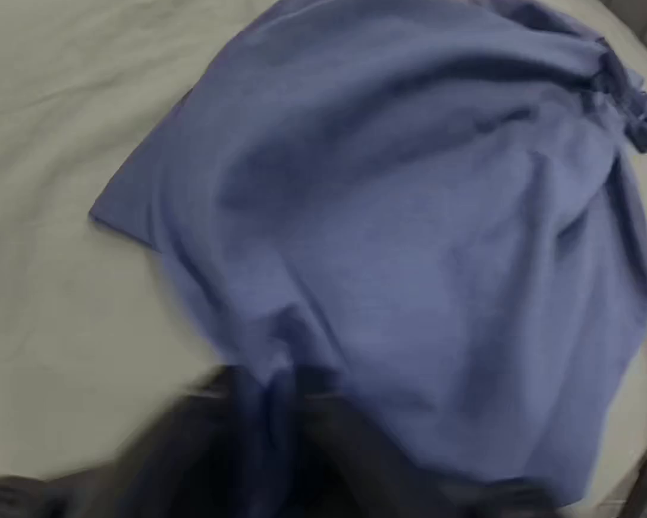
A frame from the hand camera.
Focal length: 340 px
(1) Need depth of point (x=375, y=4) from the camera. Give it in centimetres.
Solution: 19.4cm
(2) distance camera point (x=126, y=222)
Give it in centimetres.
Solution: 13.6cm
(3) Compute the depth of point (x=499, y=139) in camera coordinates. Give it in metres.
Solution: 0.201m
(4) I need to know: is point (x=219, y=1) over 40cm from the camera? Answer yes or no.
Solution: No
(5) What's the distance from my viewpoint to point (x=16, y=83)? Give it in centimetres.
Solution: 13.2cm
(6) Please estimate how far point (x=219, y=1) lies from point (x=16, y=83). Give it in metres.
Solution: 0.156m
